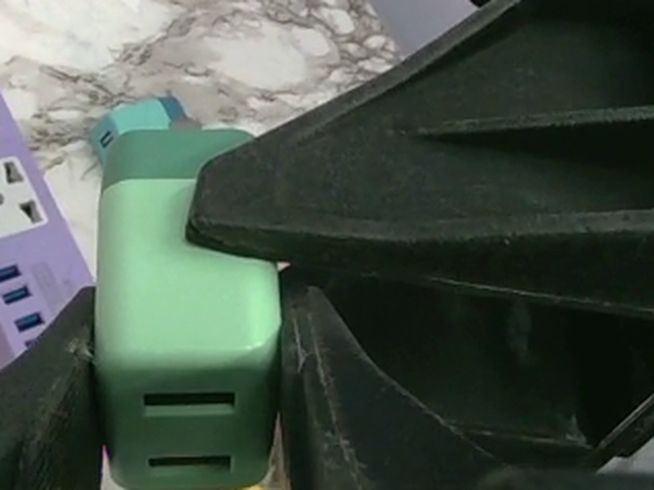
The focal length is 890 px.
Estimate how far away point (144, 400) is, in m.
0.123
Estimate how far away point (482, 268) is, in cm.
12.8
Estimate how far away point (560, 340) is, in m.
0.179
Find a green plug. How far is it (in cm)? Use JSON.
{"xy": [186, 330], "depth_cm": 12.1}
